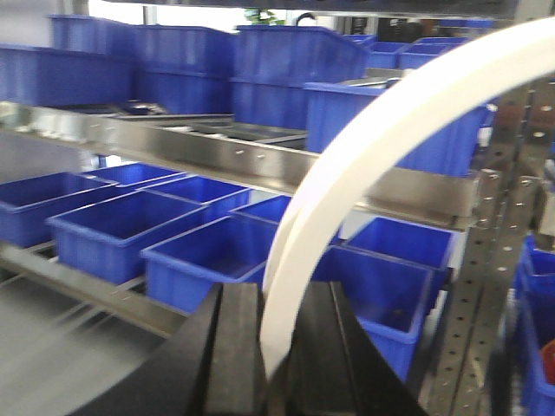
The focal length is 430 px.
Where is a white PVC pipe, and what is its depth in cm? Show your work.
Position in the image: (364, 147)
Opposite edges: (265, 297), (518, 25)
Span in the image = sqrt((518 - 265)**2 + (297 - 25)**2) = 371 px
Physical span ~ 7.0 cm
Distance = focal length * physical span / span in the image = 430 * 7.0 / 371 = 8.1 cm
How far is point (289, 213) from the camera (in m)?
0.10
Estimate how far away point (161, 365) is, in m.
0.07
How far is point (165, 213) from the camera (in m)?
2.10
